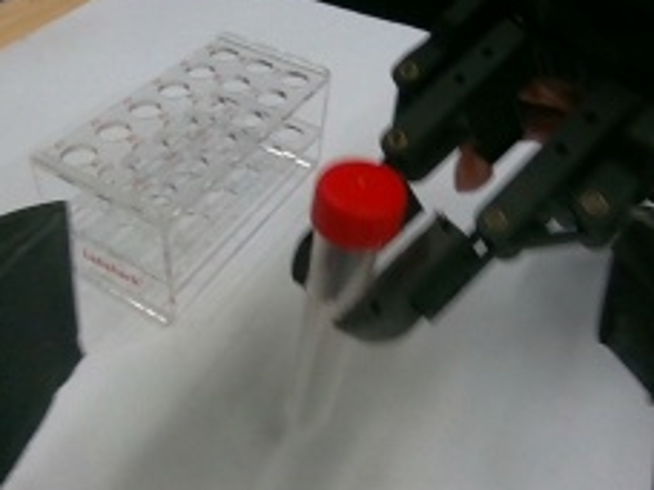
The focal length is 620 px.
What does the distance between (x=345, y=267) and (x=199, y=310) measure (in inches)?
7.27

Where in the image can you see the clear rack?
[190, 161]

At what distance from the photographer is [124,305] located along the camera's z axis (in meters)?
0.32

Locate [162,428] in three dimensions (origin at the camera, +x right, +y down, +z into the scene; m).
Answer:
(-0.073, 0.080, 0.273)

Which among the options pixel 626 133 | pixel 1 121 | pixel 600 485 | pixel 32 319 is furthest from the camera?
pixel 1 121

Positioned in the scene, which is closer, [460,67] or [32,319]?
[32,319]

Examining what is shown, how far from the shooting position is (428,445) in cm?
28.3

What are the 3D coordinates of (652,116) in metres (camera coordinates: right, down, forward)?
(0.074, -0.030, 0.146)

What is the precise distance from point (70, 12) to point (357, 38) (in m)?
0.25

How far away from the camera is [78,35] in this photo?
1.629 ft

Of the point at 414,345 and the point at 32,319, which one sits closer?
the point at 32,319

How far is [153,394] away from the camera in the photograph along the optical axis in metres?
0.28

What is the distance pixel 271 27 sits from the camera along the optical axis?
1.764 ft

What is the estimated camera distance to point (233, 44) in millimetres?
373

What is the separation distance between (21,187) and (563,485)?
33.0cm

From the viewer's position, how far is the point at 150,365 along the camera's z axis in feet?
0.96

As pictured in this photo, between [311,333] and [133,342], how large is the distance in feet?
0.52

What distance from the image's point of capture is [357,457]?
0.28 m
